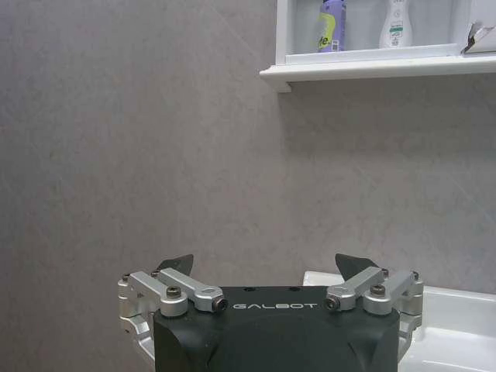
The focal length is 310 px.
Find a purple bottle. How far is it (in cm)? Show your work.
Location: (328, 21)
Endpoints: (321, 26), (344, 26)
Span in pixels = 344 − 321 = 23 px
True span ≈ 3.8 cm
Depth = focal length × true span / span in pixels = 310 × 3.8 / 23 = 51.2 cm
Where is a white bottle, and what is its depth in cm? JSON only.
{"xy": [397, 31], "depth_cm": 48.3}
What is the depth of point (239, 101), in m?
0.65
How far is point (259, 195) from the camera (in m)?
0.65
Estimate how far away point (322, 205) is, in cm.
61.3
